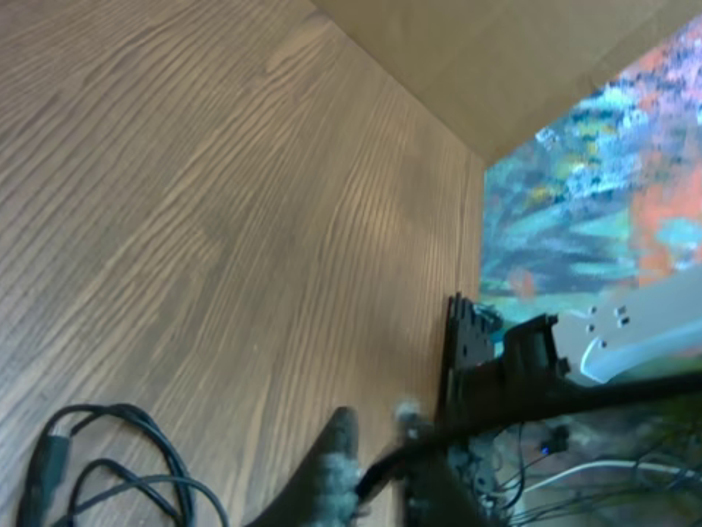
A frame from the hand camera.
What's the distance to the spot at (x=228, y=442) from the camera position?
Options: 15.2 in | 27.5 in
15.2 in
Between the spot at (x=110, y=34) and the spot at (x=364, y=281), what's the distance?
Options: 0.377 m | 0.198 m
0.377 m
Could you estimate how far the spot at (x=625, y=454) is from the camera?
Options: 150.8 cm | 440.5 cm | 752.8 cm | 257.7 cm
150.8 cm
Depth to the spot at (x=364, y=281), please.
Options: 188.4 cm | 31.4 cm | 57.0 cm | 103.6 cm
57.0 cm
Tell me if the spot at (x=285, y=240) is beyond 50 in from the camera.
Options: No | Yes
No
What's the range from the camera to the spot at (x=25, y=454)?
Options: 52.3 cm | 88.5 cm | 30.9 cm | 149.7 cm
30.9 cm
